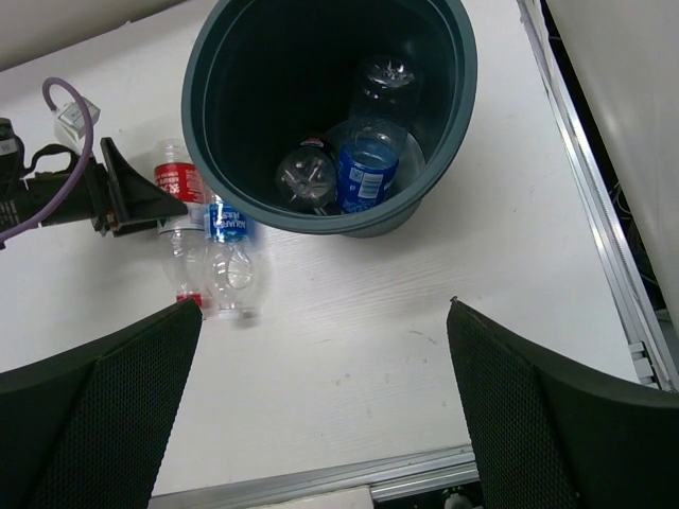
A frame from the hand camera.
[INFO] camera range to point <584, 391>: 7.0 cm.
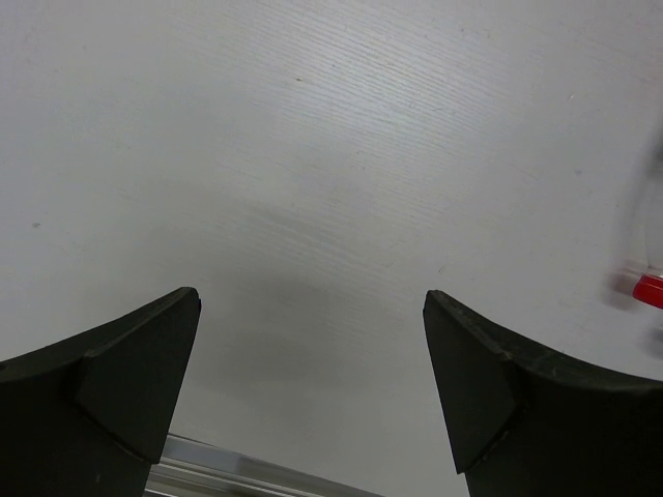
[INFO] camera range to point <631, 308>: 31.5 cm.
